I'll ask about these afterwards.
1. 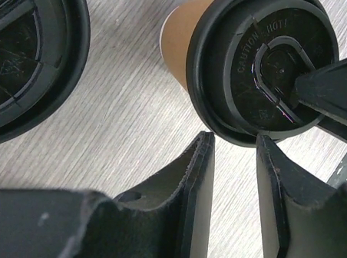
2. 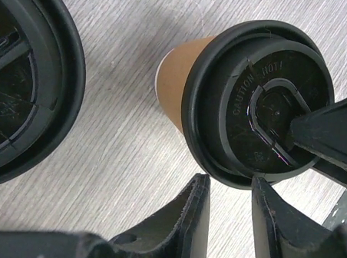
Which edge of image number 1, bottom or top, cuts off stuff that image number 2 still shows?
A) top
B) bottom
A)
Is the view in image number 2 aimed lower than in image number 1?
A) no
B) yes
A)
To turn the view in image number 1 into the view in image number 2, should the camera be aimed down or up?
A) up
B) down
A)
